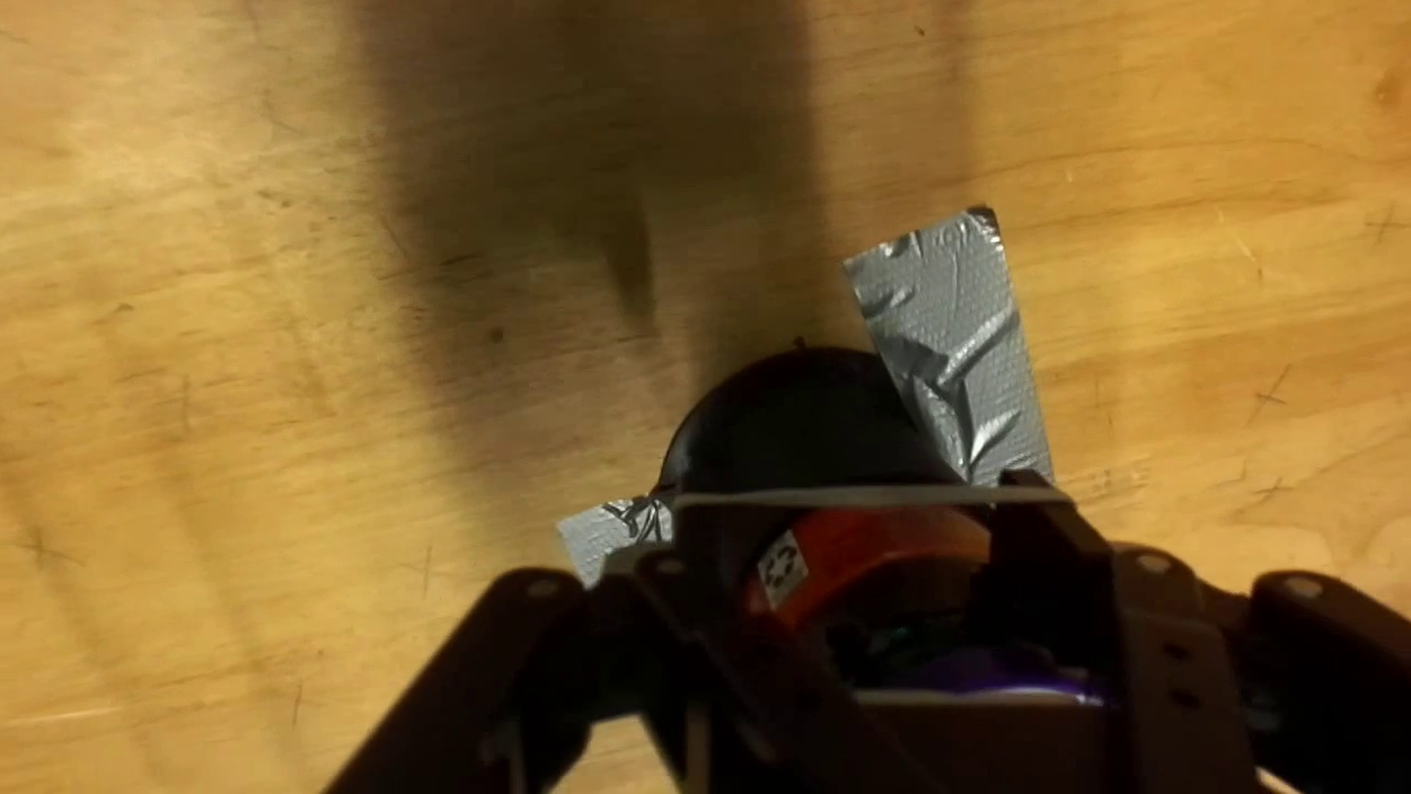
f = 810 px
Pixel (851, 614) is 0.109 m above the work surface.
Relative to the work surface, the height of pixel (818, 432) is 0.033 m.
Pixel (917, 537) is 0.093 m above the work surface.
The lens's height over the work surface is 0.240 m.
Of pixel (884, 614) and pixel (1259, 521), pixel (884, 614) is higher.
